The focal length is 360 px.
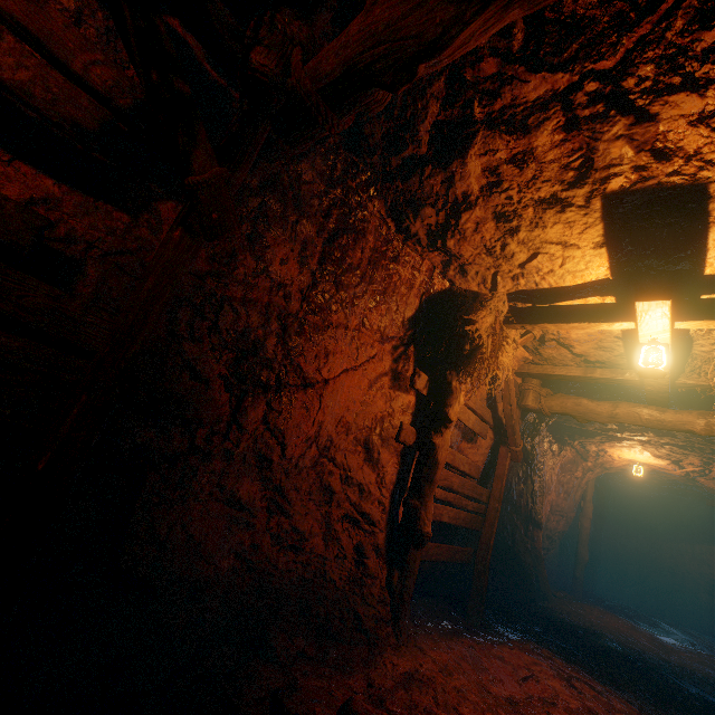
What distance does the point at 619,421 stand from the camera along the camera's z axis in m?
5.86

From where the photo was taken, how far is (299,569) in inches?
148

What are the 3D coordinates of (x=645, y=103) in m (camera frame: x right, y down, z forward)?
(1.84, -1.63, 2.29)

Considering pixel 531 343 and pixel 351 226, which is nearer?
pixel 351 226

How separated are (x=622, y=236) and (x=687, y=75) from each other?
5.32 ft

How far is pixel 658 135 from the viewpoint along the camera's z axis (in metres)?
2.45

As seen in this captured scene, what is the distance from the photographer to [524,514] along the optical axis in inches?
348

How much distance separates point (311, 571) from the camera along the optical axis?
151 inches

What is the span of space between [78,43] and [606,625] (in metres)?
13.5

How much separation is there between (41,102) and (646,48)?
327 centimetres

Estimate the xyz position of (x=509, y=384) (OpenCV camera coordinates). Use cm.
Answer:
(251, 45, 589)

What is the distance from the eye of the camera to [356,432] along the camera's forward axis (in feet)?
13.9

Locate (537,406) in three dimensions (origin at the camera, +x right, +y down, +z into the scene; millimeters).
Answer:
(3275, 882, 6488)

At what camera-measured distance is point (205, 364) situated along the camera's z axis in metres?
2.79

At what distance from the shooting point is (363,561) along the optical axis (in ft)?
13.2

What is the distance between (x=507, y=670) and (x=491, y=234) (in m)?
5.14

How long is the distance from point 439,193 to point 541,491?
955 centimetres

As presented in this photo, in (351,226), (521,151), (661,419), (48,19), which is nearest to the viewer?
(48,19)

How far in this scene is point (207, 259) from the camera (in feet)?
8.96

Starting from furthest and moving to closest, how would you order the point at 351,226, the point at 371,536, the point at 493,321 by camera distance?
the point at 493,321
the point at 371,536
the point at 351,226

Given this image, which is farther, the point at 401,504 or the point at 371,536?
the point at 401,504

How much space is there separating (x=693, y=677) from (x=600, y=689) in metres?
4.03

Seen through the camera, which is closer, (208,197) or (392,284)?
(208,197)
